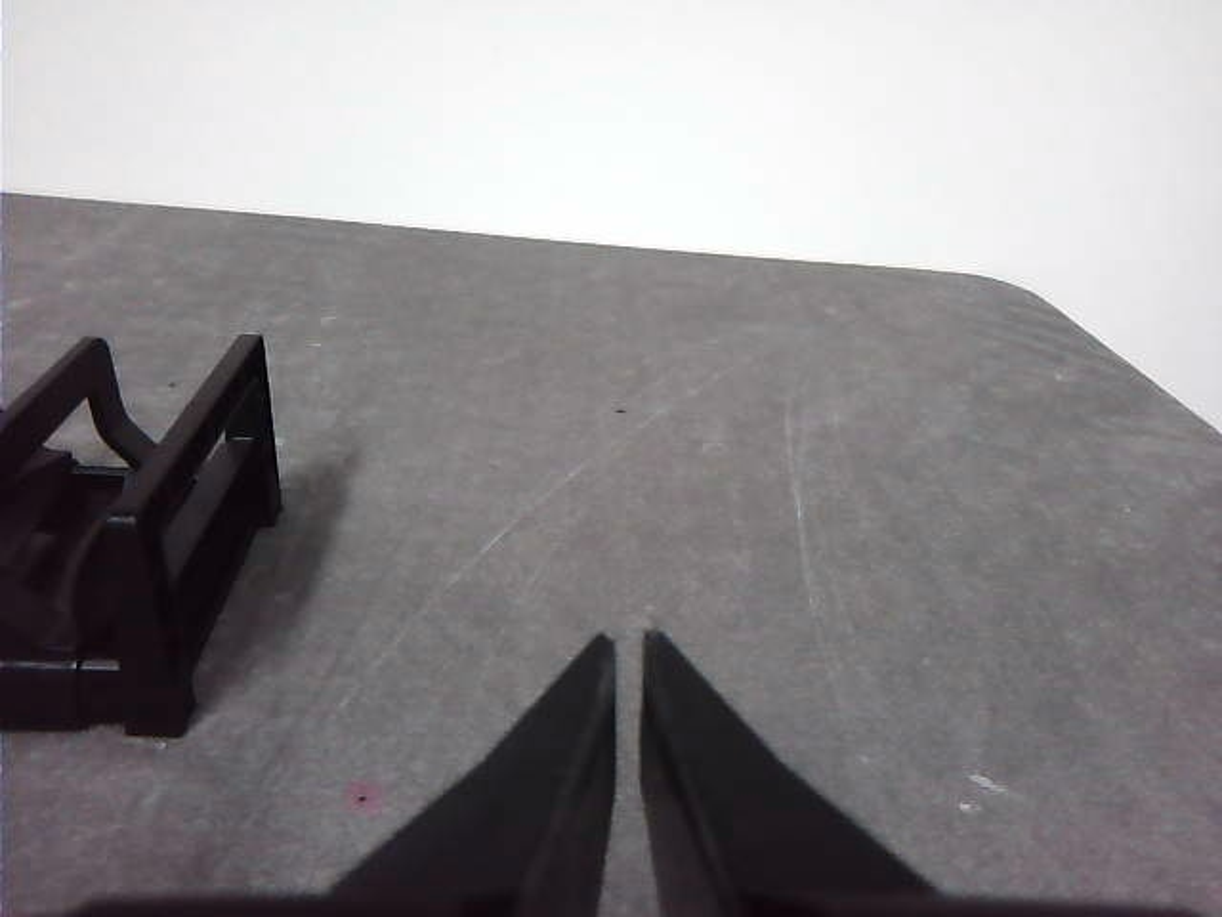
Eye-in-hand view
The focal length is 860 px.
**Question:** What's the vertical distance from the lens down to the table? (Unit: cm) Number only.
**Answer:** 21.6

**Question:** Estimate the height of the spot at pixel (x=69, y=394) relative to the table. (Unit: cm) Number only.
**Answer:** 6.7

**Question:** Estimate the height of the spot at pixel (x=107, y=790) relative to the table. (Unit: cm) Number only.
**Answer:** 0.0

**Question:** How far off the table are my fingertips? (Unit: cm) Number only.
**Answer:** 12.8

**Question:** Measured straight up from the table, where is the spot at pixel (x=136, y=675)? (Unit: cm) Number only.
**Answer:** 2.4

